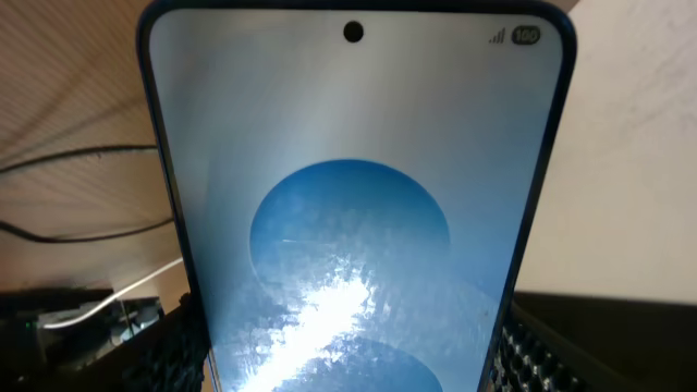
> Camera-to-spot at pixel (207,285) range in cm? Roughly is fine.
8
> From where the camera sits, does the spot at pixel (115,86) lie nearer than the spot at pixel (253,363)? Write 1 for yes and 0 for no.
0
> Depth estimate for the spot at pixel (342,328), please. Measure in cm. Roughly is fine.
9
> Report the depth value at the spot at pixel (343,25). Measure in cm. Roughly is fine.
6
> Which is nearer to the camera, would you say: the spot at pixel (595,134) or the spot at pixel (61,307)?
spot at pixel (595,134)
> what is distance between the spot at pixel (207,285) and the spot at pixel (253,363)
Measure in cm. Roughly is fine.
3
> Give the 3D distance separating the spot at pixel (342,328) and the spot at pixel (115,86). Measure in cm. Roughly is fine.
20
